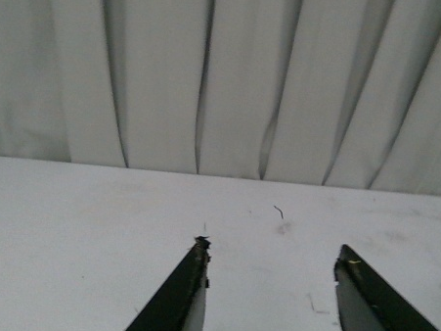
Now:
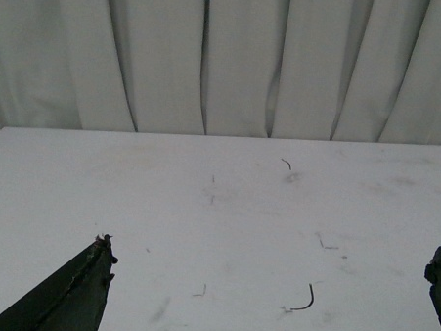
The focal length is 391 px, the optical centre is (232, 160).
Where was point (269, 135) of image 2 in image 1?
[261, 177]
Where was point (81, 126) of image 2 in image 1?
[71, 159]
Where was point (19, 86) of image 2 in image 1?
[7, 116]
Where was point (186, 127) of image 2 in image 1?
[178, 166]
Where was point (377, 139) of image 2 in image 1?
[369, 186]
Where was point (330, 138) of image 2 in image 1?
[323, 183]
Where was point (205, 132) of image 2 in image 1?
[198, 171]
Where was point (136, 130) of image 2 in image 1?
[127, 166]
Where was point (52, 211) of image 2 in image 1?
[37, 259]
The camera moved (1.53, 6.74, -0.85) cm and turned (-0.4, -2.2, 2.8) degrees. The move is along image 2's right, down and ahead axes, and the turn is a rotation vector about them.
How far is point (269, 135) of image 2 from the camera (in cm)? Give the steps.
In image 1: (261, 177)
Lens distortion: small
Corrected for the turn = (261, 177) rotated by (0.4, 2.2, -2.8) degrees = (277, 173)
Parallax in y = 173 - 135 = 38 px
Pixels from centre = 173 - 160 = 13 px
Depth = (focal length * move down - pixels from centre * move ahead) / parallax = (391 * 6.74 - 13 * (-0.85)) / 38 = (2635.34 - (-11.05)) / 38 = 2646.39 / 38 = 69.6 cm
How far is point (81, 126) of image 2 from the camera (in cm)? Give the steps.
In image 1: (71, 159)
Lens distortion: small
Corrected for the turn = (71, 159) rotated by (0.4, 2.2, -2.8) degrees = (88, 164)
Parallax in y = 164 - 126 = 38 px
Pixels from centre = 164 - 160 = 4 px
Depth = (focal length * move down - pixels from centre * move ahead) / parallax = (391 * 6.74 - 4 * (-0.85)) / 38 = (2635.34 - (-3.4)) / 38 = 2638.74 / 38 = 69.4 cm
